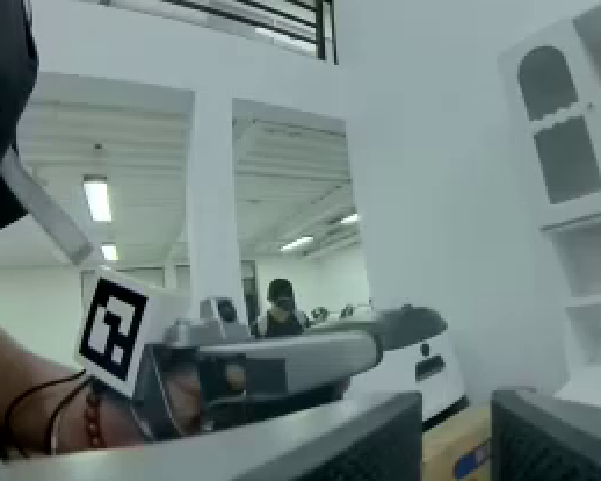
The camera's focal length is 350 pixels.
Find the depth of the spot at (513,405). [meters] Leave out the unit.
0.08
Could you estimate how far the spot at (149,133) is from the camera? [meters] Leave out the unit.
2.92
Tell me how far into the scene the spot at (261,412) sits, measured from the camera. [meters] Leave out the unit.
0.21
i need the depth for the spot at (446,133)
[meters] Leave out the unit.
1.54
